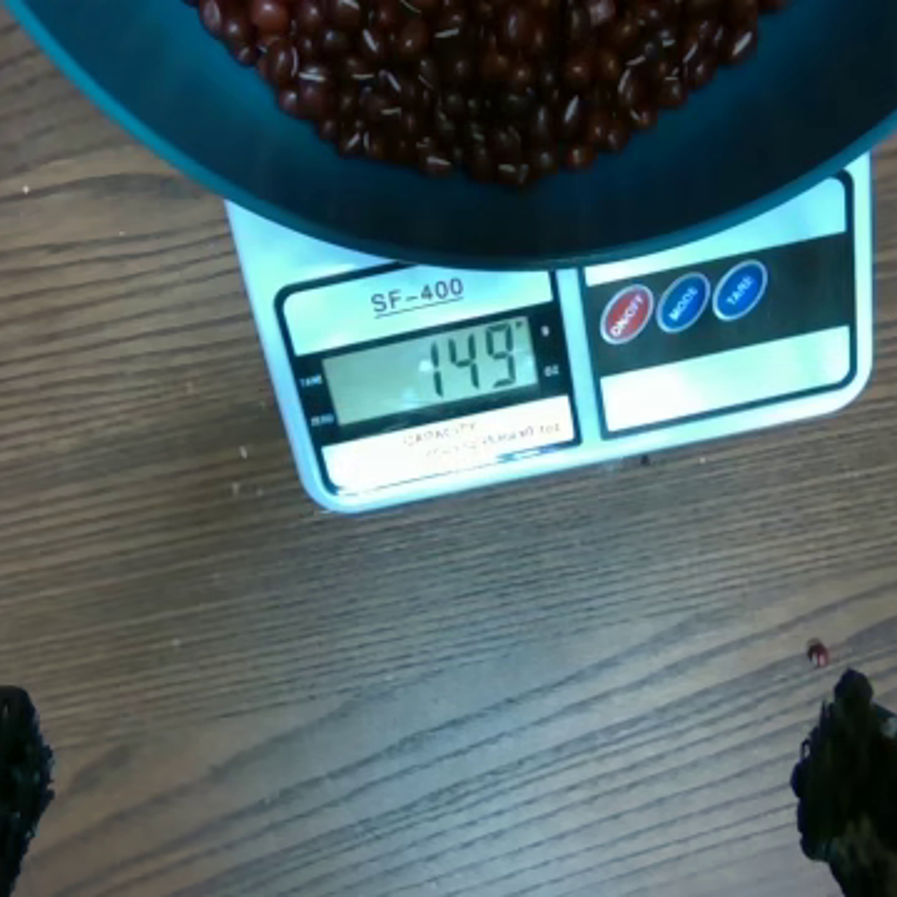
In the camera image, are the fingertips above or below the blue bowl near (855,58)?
In the camera image, the fingertips are below the blue bowl near (855,58).
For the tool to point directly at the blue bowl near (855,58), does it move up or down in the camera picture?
To point straight at the blue bowl near (855,58), the robot's hand shifts in its camera picture up.
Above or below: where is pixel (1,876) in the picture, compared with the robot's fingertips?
Pixel (1,876) appears below the robot's fingertips in the picture.
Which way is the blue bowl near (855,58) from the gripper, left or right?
Compared with the jaws, the blue bowl near (855,58) is off to the right.
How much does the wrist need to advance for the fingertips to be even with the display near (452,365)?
Along the tool axis, the display near (452,365) sits beyond the tool tip by 4.8 inches.
